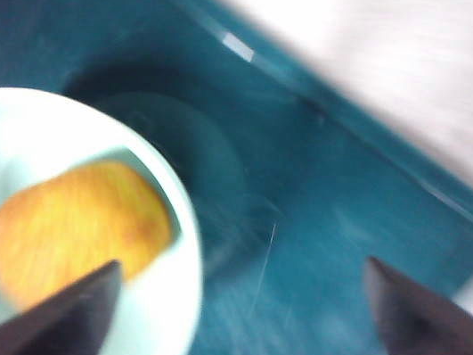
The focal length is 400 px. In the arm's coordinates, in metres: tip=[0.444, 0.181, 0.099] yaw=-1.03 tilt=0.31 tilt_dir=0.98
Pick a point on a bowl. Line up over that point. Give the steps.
Bowl: pixel (17, 136)
Going straight down, the gripper lands at: (262, 226)
Error right in the picture ≈ -0.094 m
Error up in the picture ≈ 0.040 m
Picture right, in the arm's axes = (cos(yaw), sin(yaw)) = (cos(-1.03), sin(-1.03)) = (0.515, -0.857)
Picture up, in the arm's axes = (-sin(yaw), cos(yaw)) = (0.857, 0.515)
Move = error right × picture right + error up × picture up = -0.094 × (0.515, -0.857) + 0.040 × (0.857, 0.515) = (-0.014, 0.101) m
New position = tip + move = (0.444, 0.181) + (-0.014, 0.101) = (0.430, 0.282) m
Length of the move = √((-0.014)² + 0.101²) = 0.102 m
Lined up already (within 0.02 m)? 0.102 ≥ 0.02, so no
